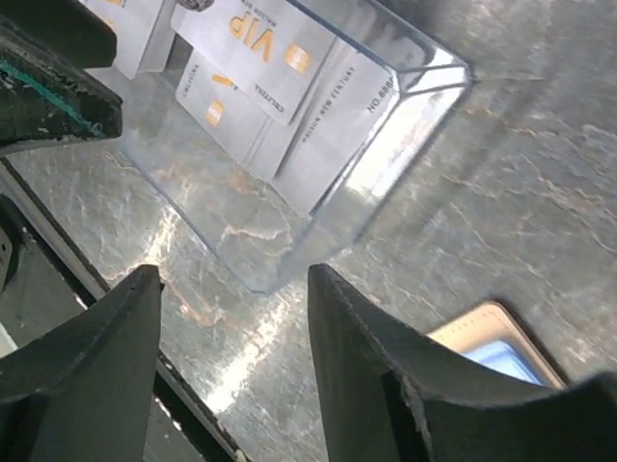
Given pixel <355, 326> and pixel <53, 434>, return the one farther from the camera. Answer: pixel <355, 326>
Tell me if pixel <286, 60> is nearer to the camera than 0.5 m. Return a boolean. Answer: true
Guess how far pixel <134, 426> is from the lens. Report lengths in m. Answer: 0.105 m
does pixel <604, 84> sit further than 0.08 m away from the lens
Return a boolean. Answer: true
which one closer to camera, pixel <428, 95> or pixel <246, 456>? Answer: pixel <428, 95>
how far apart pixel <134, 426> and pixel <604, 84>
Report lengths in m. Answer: 0.167 m
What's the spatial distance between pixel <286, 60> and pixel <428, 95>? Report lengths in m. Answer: 0.059 m
